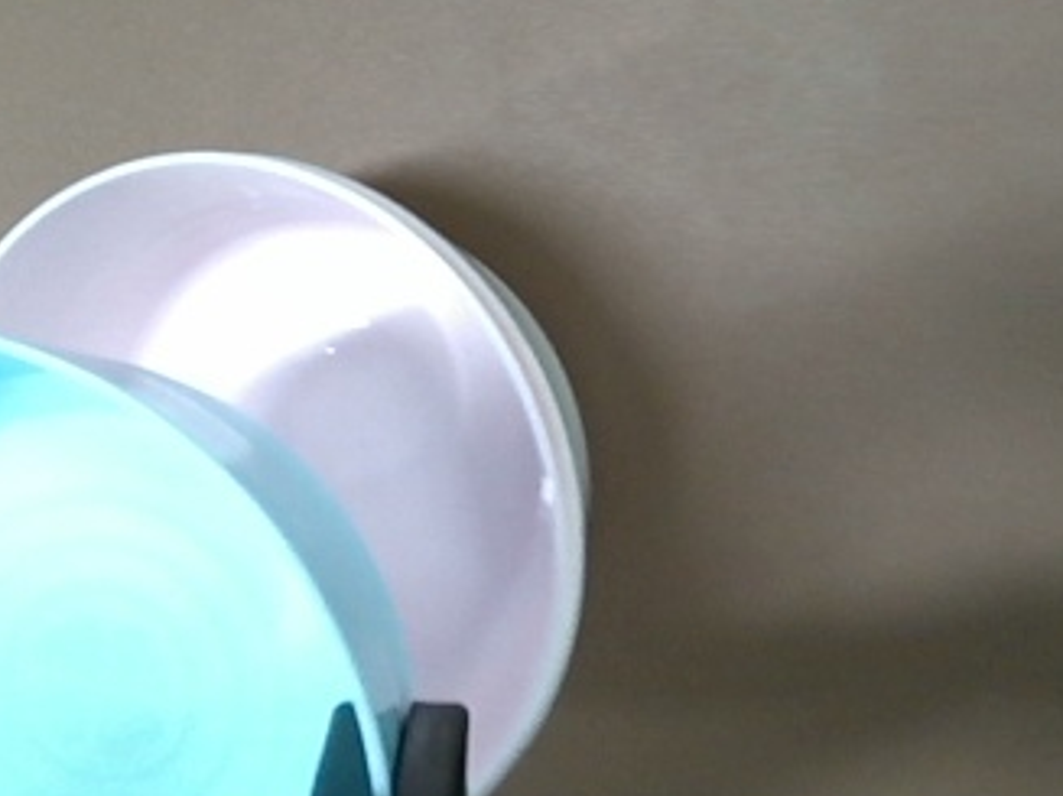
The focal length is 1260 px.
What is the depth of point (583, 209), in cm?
23.7
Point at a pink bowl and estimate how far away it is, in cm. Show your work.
Position in the image: (385, 420)
Endpoints: (92, 175), (577, 617)
Apparent size = √((577 - 92)² + (617 - 175)²) = 656 px
Physical size ≈ 11.9 cm
Depth = focal length × physical size / apparent size = 1260 × 11.9 / 656 = 22.9 cm
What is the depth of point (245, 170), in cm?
22.7
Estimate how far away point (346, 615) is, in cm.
14.1
